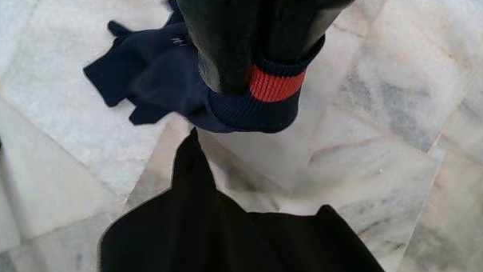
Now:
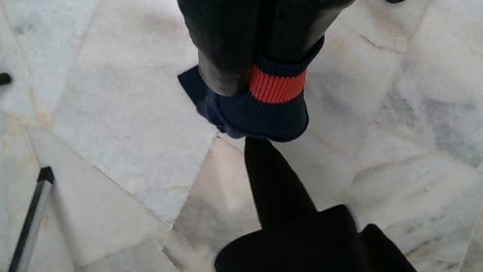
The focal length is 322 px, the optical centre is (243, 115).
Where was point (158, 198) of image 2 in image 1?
[113, 170]
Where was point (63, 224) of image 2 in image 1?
[10, 194]
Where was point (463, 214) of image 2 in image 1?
[412, 197]
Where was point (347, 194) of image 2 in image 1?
[304, 174]
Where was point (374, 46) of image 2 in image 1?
[336, 28]
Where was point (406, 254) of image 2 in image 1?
[358, 234]
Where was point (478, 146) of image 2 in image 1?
[429, 132]
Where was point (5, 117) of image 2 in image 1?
out of view
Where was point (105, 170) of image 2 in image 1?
[58, 138]
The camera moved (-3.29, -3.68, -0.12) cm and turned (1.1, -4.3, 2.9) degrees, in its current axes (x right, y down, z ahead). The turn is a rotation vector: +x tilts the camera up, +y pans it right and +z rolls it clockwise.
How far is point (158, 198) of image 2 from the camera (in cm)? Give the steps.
In image 1: (113, 170)
Lens distortion: small
With the camera's turn undone = (113, 170) rotated by (-1.1, 4.3, -2.9) degrees = (143, 181)
Shift in y = 181 - 198 = -17 px
Pixels from centre = 181 - 115 = 66 px
Depth = (focal length * move down - pixels from centre * move ahead) / shift = (322 * (-3.68) - 66 * (-0.12)) / (-17) = (-1184.96 - (-7.92)) / (-17) = -1177.04 / (-17) = 69.2 cm
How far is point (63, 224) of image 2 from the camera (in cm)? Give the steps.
In image 1: (10, 194)
Lens distortion: small
With the camera's turn undone = (10, 194) rotated by (-1.1, 4.3, -2.9) degrees = (48, 207)
Shift in y = 207 - 224 = -17 px
Pixels from centre = 207 - 115 = 92 px
Depth = (focal length * move down - pixels from centre * move ahead) / shift = (322 * (-3.68) - 92 * (-0.12)) / (-17) = (-1184.96 - (-11.04)) / (-17) = -1173.92 / (-17) = 69.1 cm
